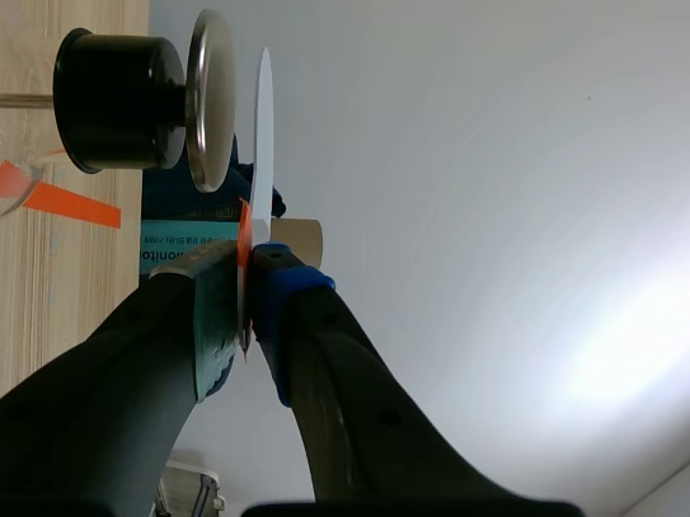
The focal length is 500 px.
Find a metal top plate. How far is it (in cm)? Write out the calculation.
Location: (206, 100)
Opposite edges: (207, 192), (213, 11)
Apparent size = sqrt((213 - 207)**2 + (192 - 11)**2) = 181 px
True size ~ 4.7 cm
Distance = focal length * true size / apparent size = 500 * 4.7 / 181 = 13.0 cm
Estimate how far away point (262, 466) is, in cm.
207.7
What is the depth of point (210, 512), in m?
2.18
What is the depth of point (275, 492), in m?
2.23
